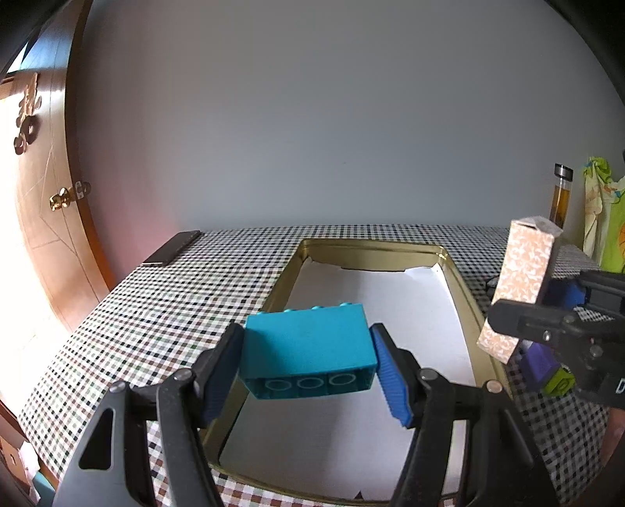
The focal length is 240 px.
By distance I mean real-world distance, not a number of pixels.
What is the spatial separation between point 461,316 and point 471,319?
0.03 metres

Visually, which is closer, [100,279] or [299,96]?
[299,96]

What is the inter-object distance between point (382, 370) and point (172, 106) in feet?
2.14

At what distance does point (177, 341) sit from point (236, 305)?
0.09 metres

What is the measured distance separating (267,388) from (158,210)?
0.64 meters

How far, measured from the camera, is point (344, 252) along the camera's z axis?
319 millimetres

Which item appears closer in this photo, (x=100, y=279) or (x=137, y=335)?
(x=137, y=335)

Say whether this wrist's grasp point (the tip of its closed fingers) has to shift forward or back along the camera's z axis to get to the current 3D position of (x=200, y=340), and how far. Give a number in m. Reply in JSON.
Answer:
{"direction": "forward", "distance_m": 0.106}

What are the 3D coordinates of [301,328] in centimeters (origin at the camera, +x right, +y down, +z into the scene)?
(-0.2, 3.0, 11.2)

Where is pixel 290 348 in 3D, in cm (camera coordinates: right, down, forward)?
(-0.7, 3.7, 10.4)

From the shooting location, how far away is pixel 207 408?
0.06 metres

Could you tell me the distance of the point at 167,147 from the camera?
47.2cm

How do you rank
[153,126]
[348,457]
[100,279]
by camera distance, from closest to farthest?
1. [348,457]
2. [153,126]
3. [100,279]

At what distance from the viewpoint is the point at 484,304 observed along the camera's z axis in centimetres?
24.3

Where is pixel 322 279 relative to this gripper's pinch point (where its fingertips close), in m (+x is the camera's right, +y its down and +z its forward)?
(0.021, -0.018, 0.176)

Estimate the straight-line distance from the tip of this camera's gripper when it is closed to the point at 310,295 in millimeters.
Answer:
150

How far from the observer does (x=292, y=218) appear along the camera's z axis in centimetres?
53.8

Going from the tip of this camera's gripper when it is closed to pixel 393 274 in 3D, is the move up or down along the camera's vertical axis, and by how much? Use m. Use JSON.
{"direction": "up", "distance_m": 0.023}

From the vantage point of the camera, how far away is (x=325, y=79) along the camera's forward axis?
37.6 centimetres

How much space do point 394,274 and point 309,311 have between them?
0.736 feet

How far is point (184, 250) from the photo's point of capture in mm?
462

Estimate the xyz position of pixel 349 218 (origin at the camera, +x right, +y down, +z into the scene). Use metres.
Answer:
(0.098, -0.107, 0.522)

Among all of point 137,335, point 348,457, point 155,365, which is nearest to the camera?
point 348,457

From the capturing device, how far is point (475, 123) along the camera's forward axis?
0.36 metres

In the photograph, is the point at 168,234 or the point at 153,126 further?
the point at 168,234

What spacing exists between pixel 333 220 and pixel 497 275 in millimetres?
359

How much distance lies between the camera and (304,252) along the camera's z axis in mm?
321
